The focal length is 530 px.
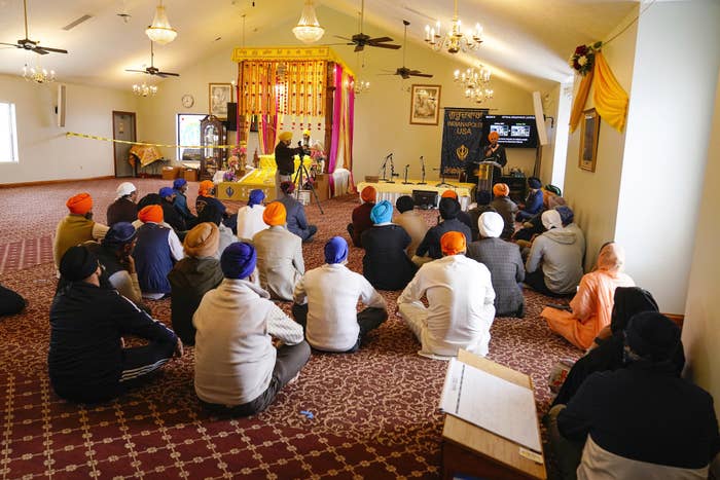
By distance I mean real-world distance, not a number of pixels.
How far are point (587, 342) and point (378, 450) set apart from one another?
2029 mm

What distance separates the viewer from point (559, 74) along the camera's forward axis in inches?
368

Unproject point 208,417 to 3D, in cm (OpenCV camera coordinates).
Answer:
(-79, 93, 278)

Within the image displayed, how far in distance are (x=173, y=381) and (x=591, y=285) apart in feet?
9.25

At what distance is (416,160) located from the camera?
15211mm

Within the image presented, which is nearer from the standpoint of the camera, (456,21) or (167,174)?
(456,21)

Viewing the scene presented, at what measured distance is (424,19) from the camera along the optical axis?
979cm

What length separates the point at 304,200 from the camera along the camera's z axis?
37.6 ft

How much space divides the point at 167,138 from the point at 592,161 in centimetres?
1465

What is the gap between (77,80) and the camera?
14594 mm

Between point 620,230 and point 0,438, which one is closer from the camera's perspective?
point 0,438

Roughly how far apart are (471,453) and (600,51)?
5289 mm

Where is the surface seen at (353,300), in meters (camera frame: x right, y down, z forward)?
(-0.04, 0.40, 3.47)

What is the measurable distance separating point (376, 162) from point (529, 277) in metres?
10.5

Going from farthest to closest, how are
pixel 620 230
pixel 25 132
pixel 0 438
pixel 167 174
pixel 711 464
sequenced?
pixel 167 174 → pixel 25 132 → pixel 620 230 → pixel 0 438 → pixel 711 464

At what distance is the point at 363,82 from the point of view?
1473 cm

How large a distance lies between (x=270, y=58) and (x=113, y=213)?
7479 mm

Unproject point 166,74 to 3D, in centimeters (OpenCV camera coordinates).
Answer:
(-444, -380, 1223)

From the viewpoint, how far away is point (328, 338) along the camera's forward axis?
3545mm

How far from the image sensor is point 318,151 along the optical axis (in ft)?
40.6

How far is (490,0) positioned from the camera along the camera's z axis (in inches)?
252

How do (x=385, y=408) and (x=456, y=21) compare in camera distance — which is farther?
(x=456, y=21)

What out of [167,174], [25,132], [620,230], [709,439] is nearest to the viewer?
[709,439]
